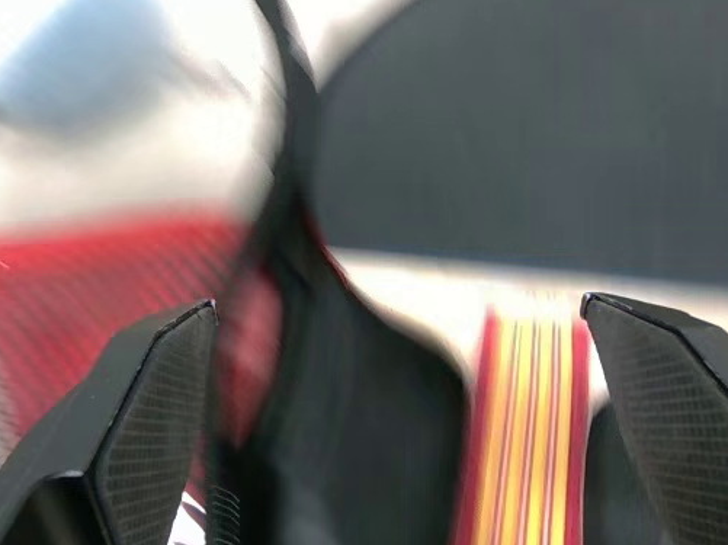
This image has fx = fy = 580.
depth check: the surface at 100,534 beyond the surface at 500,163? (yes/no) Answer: no
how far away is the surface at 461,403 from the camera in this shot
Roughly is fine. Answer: 16 centimetres
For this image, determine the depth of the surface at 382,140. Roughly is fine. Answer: 22 centimetres
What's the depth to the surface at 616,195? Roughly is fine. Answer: 19 centimetres
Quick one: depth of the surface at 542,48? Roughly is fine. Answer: 23 centimetres
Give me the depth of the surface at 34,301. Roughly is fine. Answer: 18 centimetres
